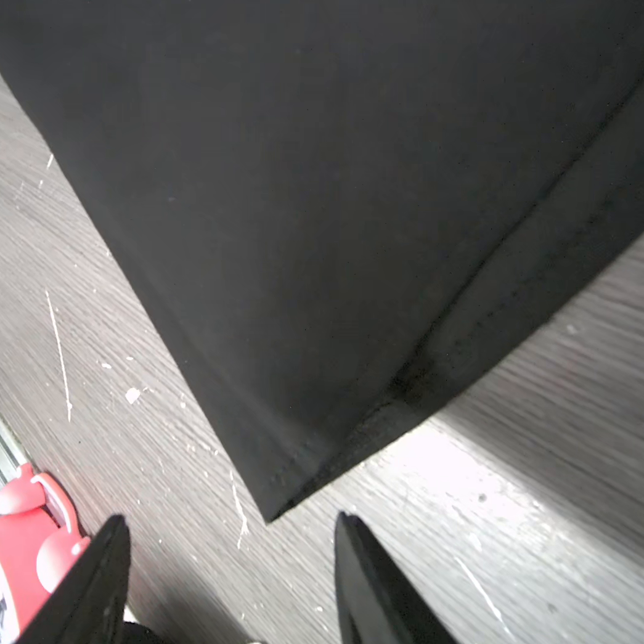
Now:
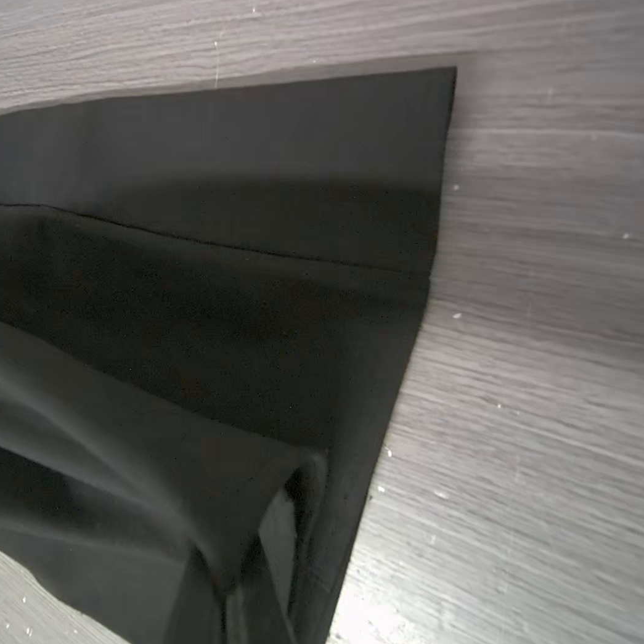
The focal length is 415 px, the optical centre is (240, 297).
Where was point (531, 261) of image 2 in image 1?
out of view
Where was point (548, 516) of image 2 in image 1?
out of view
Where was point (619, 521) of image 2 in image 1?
out of view
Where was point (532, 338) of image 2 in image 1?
out of view
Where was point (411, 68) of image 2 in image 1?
out of view
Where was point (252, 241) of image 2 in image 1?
out of view
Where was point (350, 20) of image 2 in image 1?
out of view
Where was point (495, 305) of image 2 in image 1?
out of view
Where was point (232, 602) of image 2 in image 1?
on the gripper
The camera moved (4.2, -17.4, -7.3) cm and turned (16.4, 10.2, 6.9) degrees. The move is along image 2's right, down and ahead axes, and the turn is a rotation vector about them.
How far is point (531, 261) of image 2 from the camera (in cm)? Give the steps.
In image 1: out of view, so can't triangulate
Depth by eye ≈ 15.1 cm
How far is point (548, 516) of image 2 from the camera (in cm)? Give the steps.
In image 1: out of view, so can't triangulate
Depth by eye ≈ 14.4 cm
